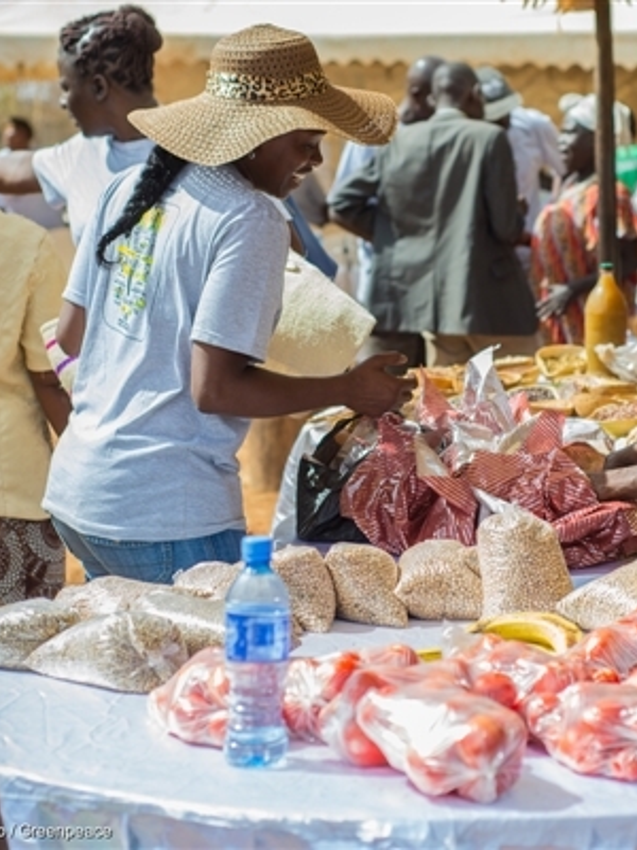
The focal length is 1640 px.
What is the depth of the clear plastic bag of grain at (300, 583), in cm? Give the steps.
Edges: (290, 545), (327, 631)
Physical size ~ 16.0 cm
Size in the image = sqrt((327 - 290)**2 + (631 - 545)**2) = 94 px
Distance = focal length * physical size / size in the image = 1640 * 16.0 / 94 = 279.1 cm
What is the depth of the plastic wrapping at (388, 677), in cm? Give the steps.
Edges: (446, 661), (349, 760)
Physical size ~ 18.1 cm
Size in the image = sqrt((446 - 349)**2 + (760 - 661)**2) = 139 px
Distance = focal length * physical size / size in the image = 1640 * 18.1 / 139 = 213.6 cm
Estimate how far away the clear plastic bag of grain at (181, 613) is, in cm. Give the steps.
Edges: (131, 606), (224, 630)
Physical size ~ 14.8 cm
Size in the image = sqrt((224 - 131)**2 + (630 - 606)**2) = 96 px
Distance = focal length * physical size / size in the image = 1640 * 14.8 / 96 = 252.8 cm
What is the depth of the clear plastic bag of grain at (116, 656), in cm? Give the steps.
Edges: (25, 664), (187, 655)
Physical size ~ 24.2 cm
Size in the image = sqrt((187 - 25)**2 + (664 - 655)**2) = 162 px
Distance = focal length * physical size / size in the image = 1640 * 24.2 / 162 = 245.0 cm
